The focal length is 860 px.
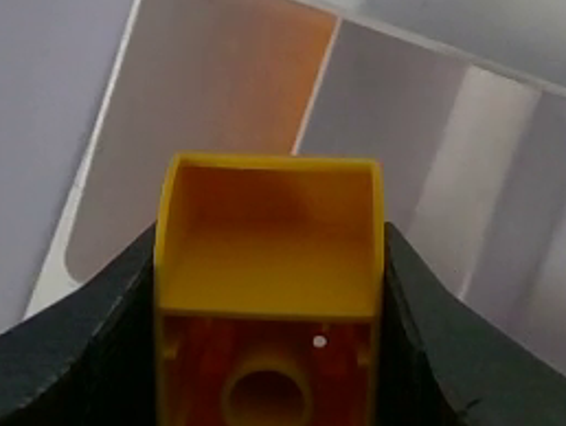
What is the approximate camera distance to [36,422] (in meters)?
0.072

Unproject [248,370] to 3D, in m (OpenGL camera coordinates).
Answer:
(-0.005, -0.021, -0.121)

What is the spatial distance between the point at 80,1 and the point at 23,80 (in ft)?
0.136

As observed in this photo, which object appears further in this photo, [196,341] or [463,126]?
[463,126]

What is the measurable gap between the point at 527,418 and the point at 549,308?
24.8 centimetres

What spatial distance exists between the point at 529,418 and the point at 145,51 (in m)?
0.181

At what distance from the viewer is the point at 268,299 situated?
0.389ft

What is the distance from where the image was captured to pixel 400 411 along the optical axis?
9.5 centimetres

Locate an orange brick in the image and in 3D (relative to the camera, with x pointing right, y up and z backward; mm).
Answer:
[266, 363], at (-2, -20, -120)

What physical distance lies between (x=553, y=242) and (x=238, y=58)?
0.429 ft

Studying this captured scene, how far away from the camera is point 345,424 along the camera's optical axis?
12.8cm

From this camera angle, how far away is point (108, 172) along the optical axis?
0.241 metres

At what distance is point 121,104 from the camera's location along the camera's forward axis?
0.234 metres

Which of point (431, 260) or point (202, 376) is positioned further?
point (431, 260)

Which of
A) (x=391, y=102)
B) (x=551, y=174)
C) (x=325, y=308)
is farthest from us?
(x=551, y=174)

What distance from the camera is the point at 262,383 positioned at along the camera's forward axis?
127 mm

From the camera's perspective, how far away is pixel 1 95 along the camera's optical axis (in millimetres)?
355

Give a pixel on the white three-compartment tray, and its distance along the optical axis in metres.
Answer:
(545, 209), 0.306 metres

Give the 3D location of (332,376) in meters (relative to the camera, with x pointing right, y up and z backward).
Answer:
(0.007, -0.023, -0.126)
